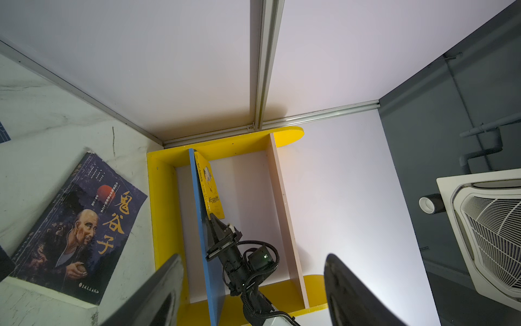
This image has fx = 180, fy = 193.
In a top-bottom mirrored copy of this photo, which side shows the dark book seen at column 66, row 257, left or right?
left
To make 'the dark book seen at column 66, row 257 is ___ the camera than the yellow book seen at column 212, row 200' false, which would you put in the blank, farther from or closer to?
farther from
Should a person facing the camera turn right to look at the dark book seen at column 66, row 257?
yes
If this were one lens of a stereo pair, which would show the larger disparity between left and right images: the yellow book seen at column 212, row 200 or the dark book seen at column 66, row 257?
the dark book
